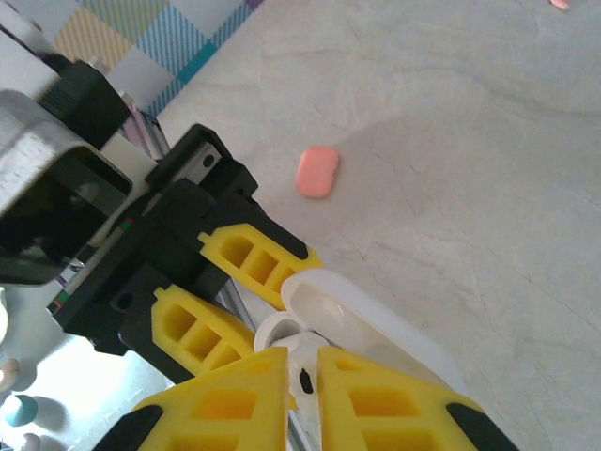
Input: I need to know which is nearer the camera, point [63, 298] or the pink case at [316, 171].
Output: point [63, 298]
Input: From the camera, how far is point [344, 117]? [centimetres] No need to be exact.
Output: 44
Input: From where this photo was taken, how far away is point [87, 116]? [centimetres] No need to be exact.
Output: 10
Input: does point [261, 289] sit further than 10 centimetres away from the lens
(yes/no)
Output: Yes.
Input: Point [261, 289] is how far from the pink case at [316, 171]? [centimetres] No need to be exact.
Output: 30
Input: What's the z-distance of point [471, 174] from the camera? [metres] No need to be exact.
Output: 0.35
